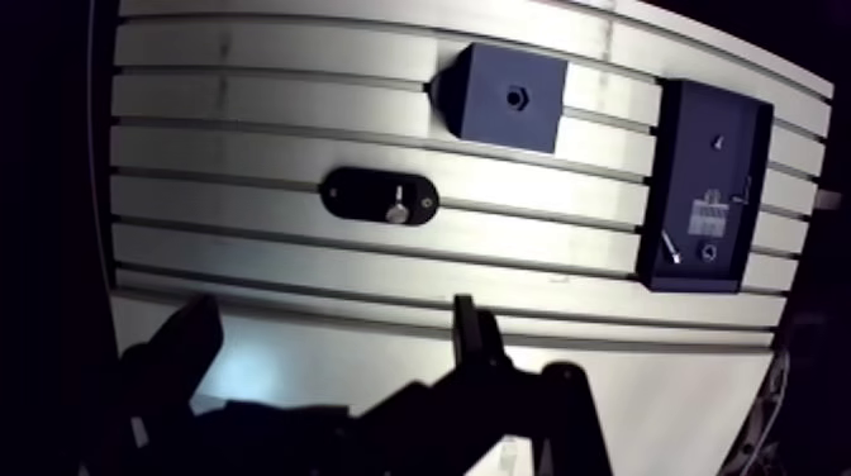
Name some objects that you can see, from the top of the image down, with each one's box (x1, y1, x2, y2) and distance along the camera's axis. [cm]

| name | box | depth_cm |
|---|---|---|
| dark blue block | [429, 43, 567, 152] | 34.3 |
| dark blue block | [637, 81, 772, 292] | 43.5 |
| metal nut | [507, 86, 529, 111] | 35.1 |
| black oval plate | [319, 167, 439, 225] | 41.7 |

